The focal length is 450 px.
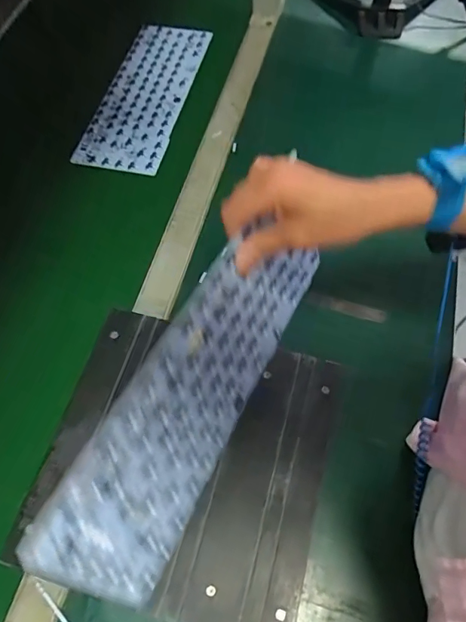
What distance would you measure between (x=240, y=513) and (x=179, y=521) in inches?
3.82

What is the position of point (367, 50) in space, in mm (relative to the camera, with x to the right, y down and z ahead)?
(210, -406, 695)

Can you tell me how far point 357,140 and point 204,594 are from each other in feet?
2.619

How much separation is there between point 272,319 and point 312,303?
4.95 inches

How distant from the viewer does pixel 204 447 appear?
1.045 feet

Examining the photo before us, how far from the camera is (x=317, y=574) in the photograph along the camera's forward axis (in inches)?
14.82

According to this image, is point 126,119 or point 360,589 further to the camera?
point 126,119

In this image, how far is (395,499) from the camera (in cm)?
40.4

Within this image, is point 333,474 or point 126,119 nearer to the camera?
point 333,474

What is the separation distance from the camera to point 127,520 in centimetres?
25.8

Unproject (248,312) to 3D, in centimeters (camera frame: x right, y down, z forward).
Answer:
(1.1, 0.1, 33.1)

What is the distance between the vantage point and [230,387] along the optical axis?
331 millimetres

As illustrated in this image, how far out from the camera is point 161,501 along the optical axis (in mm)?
284

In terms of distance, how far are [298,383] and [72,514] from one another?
25.9 centimetres

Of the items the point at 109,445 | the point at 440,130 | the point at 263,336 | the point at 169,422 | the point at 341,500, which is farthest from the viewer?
the point at 440,130

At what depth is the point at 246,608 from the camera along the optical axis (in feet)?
1.161

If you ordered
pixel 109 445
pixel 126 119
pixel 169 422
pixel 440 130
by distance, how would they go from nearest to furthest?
1. pixel 109 445
2. pixel 169 422
3. pixel 126 119
4. pixel 440 130

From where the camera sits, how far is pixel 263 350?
36.6cm

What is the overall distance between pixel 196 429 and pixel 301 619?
0.197 m

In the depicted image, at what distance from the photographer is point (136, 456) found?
25.3cm

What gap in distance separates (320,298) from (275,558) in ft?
0.840

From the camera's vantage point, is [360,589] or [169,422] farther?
[360,589]

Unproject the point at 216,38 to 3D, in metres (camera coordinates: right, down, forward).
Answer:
(-0.027, -0.459, 0.753)
